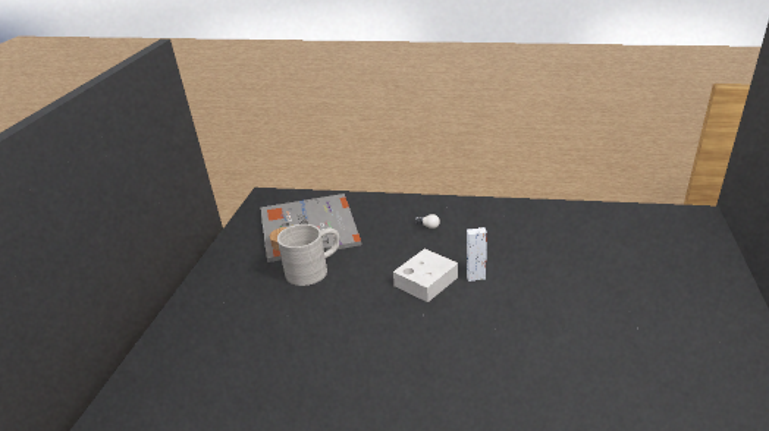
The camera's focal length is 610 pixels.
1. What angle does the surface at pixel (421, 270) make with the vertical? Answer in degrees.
~88°.
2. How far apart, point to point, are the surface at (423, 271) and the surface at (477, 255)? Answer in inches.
~3.6 inches.
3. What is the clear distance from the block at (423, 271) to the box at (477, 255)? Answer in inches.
~0.5 inches.
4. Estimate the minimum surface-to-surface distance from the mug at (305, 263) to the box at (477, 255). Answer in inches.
~8.8 inches.
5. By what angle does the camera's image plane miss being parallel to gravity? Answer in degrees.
~31°.
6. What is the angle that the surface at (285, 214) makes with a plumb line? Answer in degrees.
~90°.
